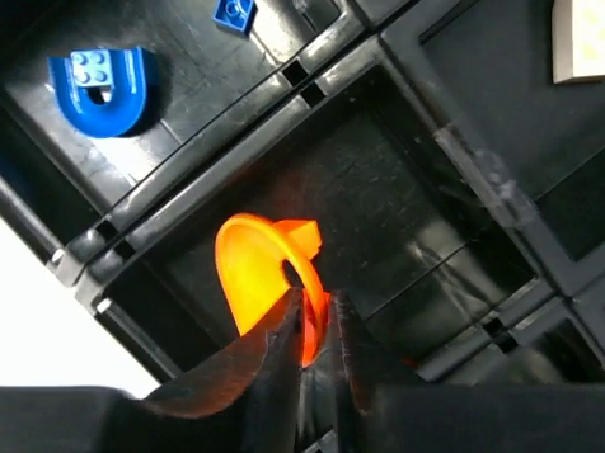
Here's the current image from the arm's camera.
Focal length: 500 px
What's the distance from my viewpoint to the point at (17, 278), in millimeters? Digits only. 274
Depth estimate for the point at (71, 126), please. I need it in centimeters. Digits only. 25.8
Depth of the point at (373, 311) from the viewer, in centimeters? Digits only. 26.7
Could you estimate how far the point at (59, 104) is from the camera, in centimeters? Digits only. 24.5
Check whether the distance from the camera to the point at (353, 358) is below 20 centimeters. Yes.
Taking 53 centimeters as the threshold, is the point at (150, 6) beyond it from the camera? No.
